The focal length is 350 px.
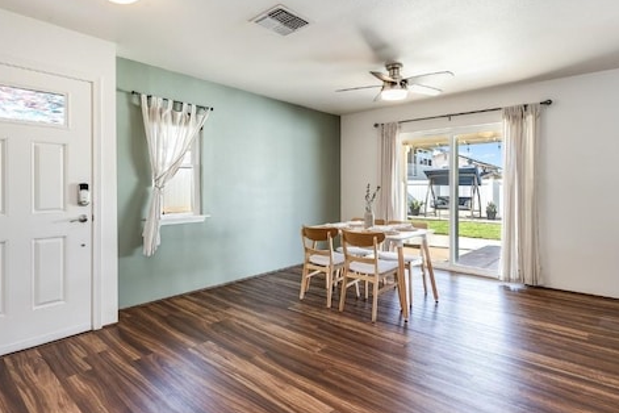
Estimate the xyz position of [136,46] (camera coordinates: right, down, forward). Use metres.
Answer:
(-1.61, -1.49, 3.13)

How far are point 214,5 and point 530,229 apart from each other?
165 inches

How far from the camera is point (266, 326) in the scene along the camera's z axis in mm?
3194

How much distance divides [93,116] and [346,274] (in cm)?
274

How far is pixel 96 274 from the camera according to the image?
10.2ft

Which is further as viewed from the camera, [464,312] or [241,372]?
[464,312]

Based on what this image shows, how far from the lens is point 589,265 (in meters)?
4.02

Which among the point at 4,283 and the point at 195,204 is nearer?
the point at 4,283

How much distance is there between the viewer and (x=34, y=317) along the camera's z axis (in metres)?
2.79

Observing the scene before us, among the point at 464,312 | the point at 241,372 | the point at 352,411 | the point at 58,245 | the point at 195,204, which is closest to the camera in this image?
the point at 352,411

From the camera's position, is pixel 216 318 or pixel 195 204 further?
pixel 195 204

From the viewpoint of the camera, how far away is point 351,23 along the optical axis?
2643 mm

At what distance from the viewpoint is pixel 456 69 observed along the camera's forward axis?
372 centimetres

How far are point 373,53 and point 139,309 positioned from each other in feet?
11.3

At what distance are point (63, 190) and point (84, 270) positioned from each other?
0.71 metres

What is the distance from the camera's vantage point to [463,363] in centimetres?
253

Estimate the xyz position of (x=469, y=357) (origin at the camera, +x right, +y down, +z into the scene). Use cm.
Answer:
(117, 109, 263)

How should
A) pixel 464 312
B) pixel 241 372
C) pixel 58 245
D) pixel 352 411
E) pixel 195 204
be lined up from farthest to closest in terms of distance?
pixel 195 204
pixel 464 312
pixel 58 245
pixel 241 372
pixel 352 411

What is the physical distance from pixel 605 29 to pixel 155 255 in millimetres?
4643

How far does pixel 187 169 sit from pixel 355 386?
2.99 metres

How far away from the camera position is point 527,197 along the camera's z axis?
14.0 feet

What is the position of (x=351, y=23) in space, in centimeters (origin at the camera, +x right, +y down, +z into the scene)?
(33, -145, 264)

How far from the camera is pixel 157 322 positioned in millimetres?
3279
